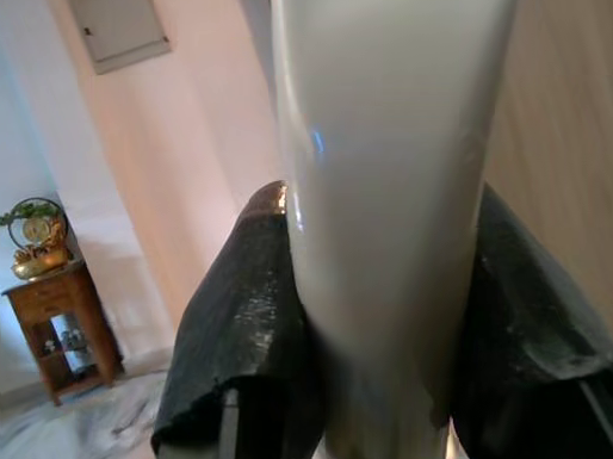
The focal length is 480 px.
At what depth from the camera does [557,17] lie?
0.792m

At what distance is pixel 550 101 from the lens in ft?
2.659

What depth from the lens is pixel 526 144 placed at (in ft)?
2.694

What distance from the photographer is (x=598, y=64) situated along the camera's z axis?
80.4 centimetres

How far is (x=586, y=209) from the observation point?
2.768 ft

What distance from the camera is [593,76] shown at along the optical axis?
2.645ft

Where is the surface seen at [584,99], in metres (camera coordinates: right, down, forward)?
(0.477, -0.223, 0.811)

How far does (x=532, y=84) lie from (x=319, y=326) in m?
0.878

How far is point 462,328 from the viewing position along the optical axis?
0.202ft

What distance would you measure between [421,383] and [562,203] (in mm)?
893

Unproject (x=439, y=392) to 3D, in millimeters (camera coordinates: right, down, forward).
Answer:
(17, 21, 64)

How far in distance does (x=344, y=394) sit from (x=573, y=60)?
36.10 inches

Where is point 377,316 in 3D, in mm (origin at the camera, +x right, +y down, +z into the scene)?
(8, 10, 57)

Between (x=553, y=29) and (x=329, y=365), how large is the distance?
2.998 ft

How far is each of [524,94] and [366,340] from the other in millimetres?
867

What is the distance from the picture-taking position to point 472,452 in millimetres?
62

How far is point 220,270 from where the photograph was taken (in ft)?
0.210
